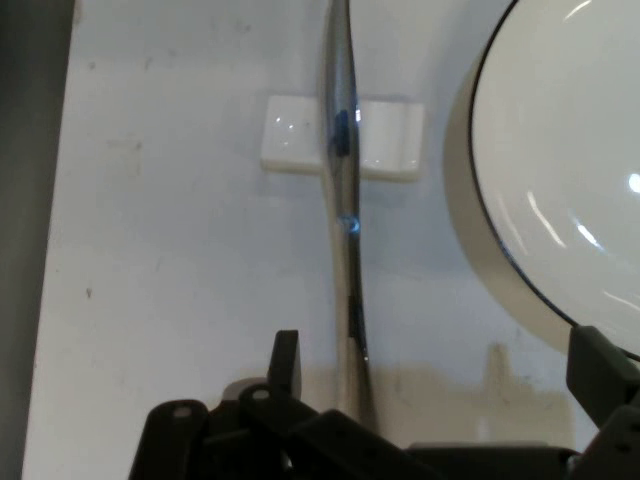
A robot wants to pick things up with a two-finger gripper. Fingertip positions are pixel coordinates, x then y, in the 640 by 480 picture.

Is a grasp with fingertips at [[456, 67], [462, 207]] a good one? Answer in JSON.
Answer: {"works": false, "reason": "misses"}

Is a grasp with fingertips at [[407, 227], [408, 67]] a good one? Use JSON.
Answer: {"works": true}

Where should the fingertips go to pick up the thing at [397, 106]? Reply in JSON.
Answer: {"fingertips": [[251, 160], [432, 97]]}

